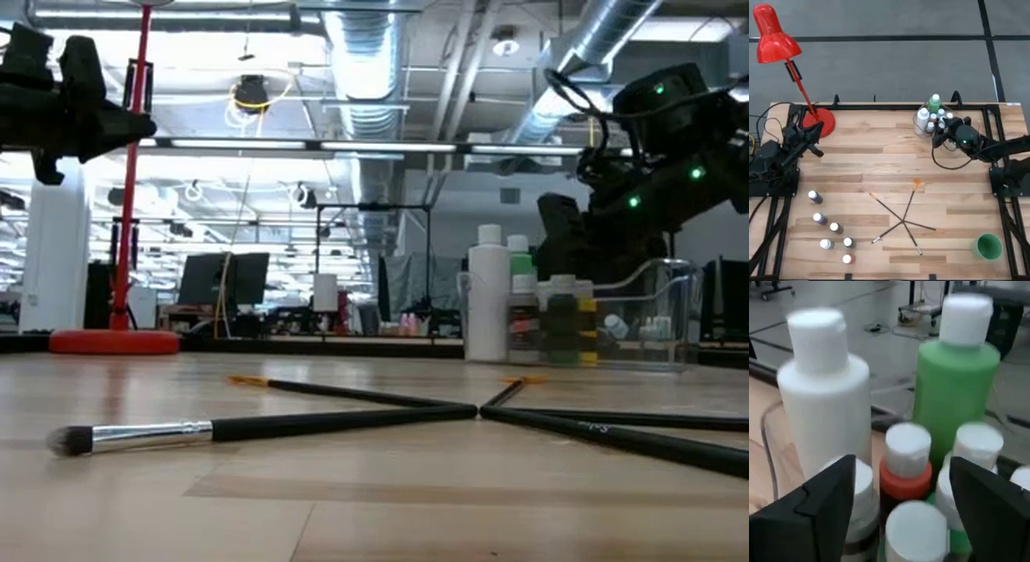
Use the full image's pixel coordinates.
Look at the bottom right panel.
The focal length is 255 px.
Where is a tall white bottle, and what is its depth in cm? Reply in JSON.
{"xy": [824, 398], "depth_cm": 12.1}
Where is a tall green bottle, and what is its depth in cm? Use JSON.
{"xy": [954, 382], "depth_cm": 14.6}
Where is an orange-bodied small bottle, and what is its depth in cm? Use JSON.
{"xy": [905, 468], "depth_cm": 14.8}
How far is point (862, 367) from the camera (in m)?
0.137
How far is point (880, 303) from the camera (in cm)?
408.0
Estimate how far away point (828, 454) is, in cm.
14.2
